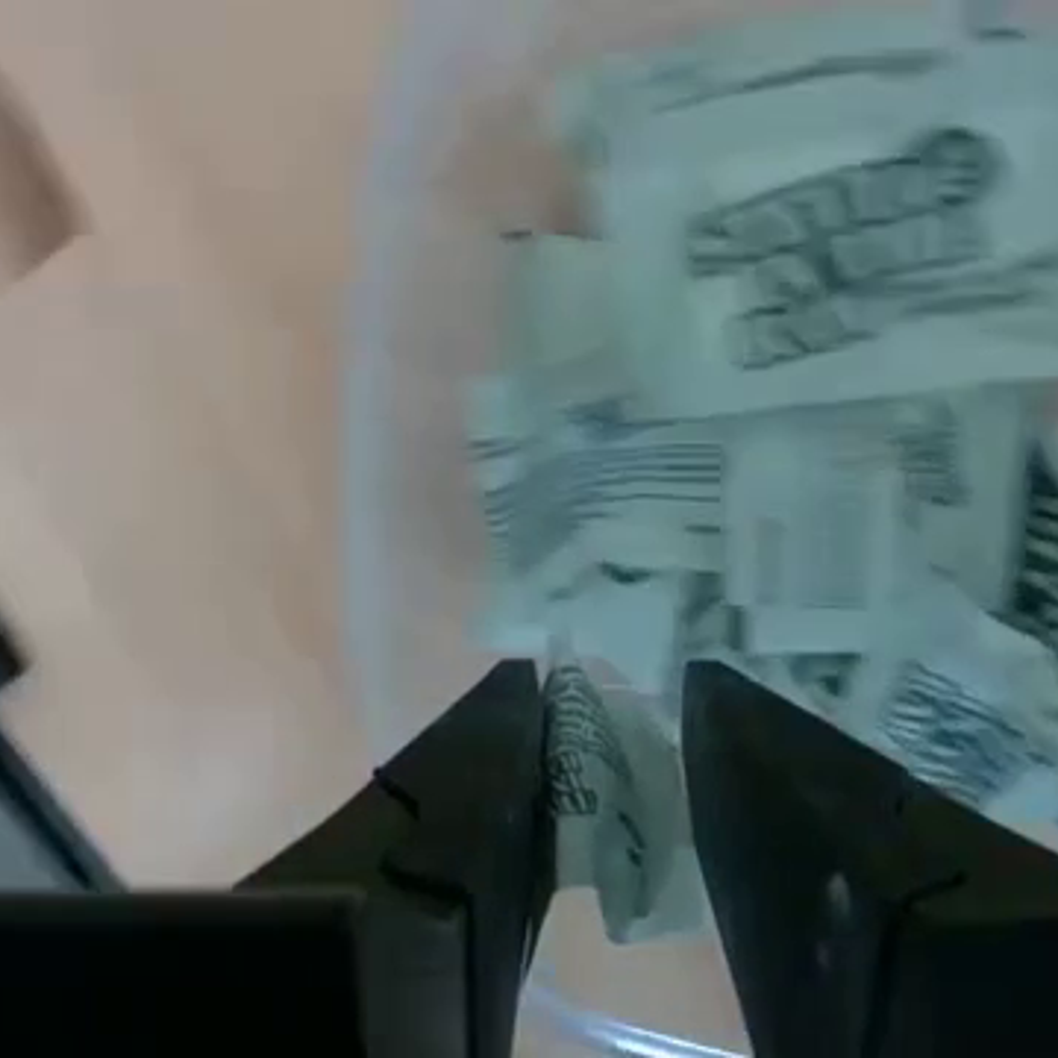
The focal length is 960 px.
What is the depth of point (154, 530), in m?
0.178
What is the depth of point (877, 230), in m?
0.102
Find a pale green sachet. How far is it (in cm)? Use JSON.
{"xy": [877, 239], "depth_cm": 10.2}
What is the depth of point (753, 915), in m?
0.083
